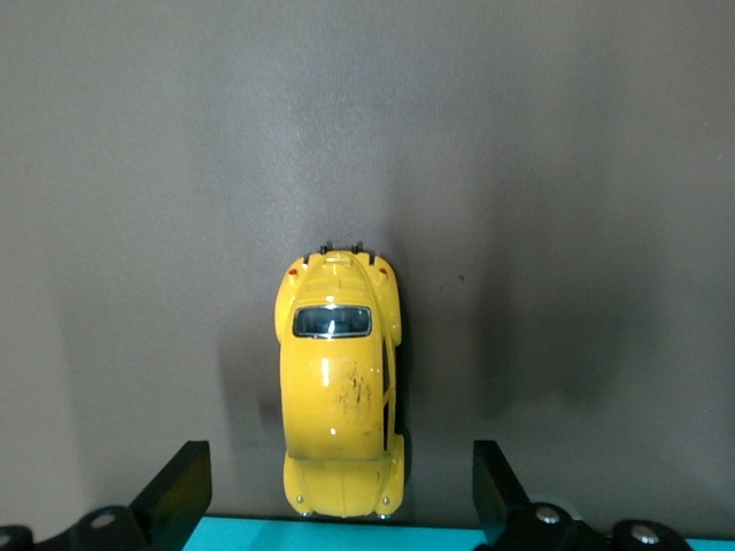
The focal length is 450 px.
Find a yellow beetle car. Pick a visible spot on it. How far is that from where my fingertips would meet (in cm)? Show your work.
Where the fingertips would meet: at (343, 448), depth ≈ 16.4 cm
Yellow beetle car: at (338, 309), depth ≈ 15.1 cm
Forward = object depth − fingertip depth = 15.1 − 16.4 = -1.3 cm
Right of the fingertips ≈ -0.1 cm
Down from the fingertips ≈ -5.2 cm
Total distance = √(forward² + right² + down²) = √((-1.3)² + (-0.1)² + (-5.2)²) = 5.4 cm
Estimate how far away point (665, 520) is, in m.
0.18
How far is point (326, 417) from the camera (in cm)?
14.9
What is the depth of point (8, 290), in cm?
18.4
